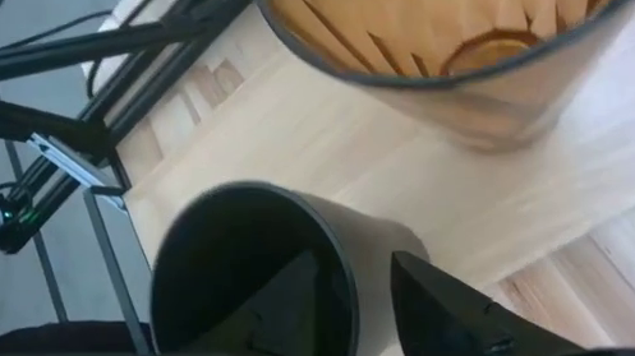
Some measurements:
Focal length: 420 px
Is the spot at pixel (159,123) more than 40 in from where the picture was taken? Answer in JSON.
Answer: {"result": false}
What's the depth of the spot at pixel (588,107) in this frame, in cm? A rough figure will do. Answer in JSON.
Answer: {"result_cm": 20}
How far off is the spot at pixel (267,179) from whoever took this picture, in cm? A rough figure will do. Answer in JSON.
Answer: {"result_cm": 28}
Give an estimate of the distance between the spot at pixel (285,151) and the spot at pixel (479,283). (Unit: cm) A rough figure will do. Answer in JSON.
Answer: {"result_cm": 14}
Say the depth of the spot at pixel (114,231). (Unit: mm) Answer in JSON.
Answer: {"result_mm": 317}
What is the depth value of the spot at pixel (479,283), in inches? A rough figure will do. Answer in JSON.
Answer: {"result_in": 8}
